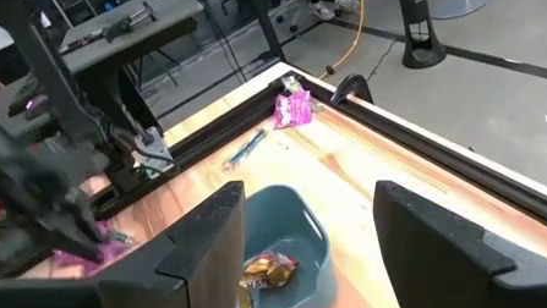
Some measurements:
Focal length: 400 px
[INFO] camera proximity the surface at (443,1) vs the surface at (313,227): the surface at (313,227)
[INFO] distance the surface at (10,91) to the surface at (313,227): 4.6ft
[INFO] measured depth of the surface at (10,91): 4.6ft
[INFO] the surface at (184,67) z distance from camera: 11.7ft
[INFO] the surface at (196,203) depth from viewpoint: 2.1ft
[INFO] farthest of the surface at (448,76) and the surface at (360,0): the surface at (360,0)
